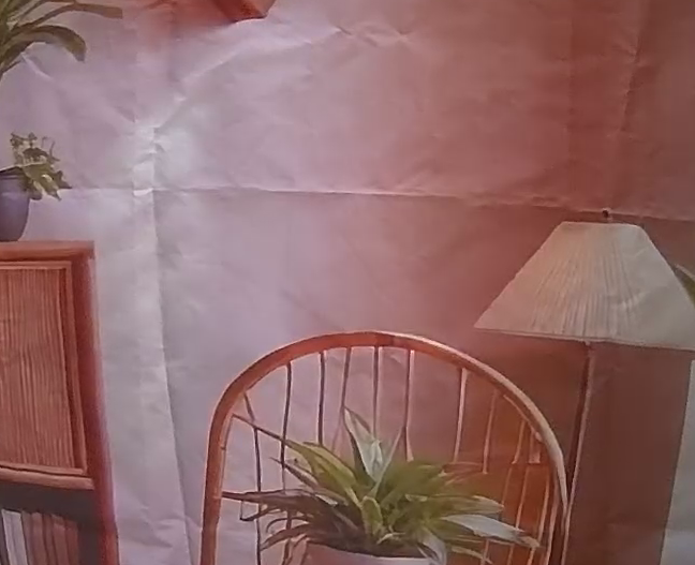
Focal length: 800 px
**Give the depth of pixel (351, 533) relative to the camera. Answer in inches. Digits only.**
33.5

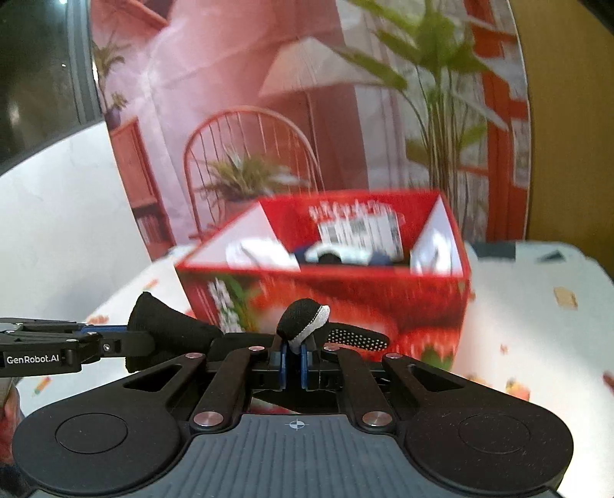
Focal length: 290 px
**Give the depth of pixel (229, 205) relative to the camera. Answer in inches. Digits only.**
32.2

